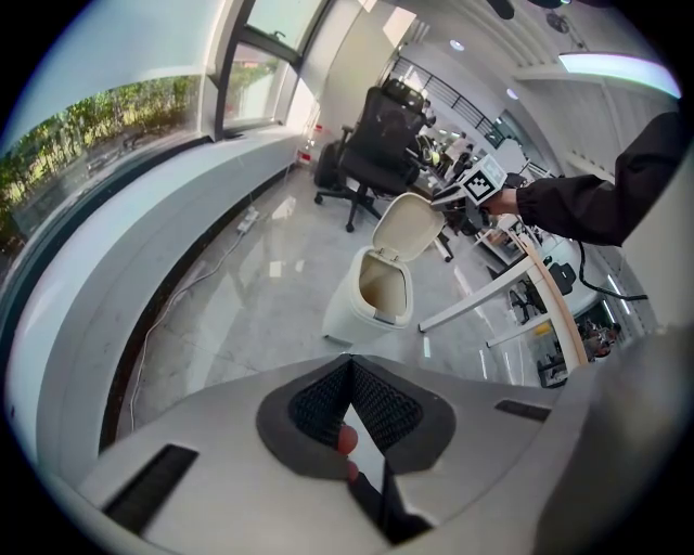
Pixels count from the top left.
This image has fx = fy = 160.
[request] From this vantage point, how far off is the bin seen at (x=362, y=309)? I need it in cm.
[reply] 42.6 cm, roughly.
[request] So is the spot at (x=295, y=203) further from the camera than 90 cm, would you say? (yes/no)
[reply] Yes.
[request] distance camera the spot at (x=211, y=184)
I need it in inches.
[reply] Maybe 21.7 in.
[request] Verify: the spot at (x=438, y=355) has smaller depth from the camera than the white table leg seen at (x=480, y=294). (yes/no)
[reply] No.
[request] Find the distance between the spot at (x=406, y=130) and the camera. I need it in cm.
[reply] It's roughly 99.2 cm from the lens.
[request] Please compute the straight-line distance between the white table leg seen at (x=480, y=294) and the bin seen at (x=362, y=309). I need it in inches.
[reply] Somewhere around 26.0 in.
